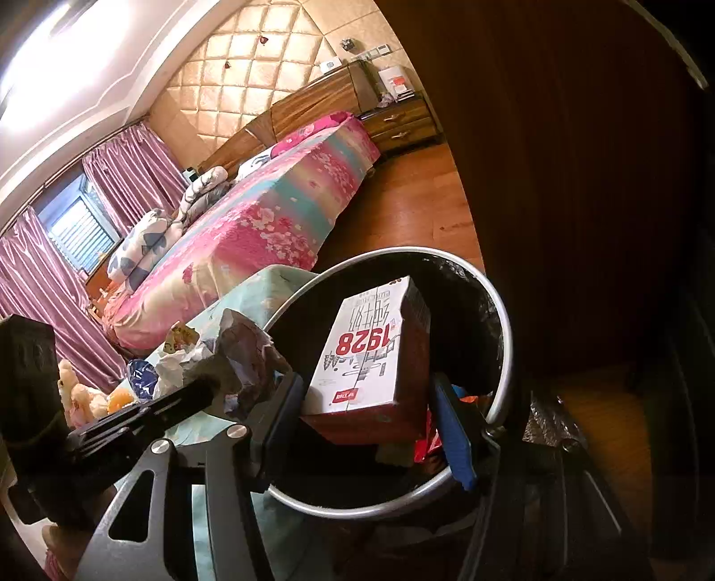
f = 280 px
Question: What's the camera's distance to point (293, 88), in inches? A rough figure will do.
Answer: 70 inches

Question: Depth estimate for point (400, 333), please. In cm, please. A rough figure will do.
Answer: 11 centimeters

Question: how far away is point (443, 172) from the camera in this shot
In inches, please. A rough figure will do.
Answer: 56 inches

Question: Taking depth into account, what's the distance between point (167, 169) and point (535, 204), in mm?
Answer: 3526 millimeters

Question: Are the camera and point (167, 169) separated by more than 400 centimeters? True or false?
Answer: false

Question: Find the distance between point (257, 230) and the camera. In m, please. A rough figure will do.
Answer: 0.84 meters

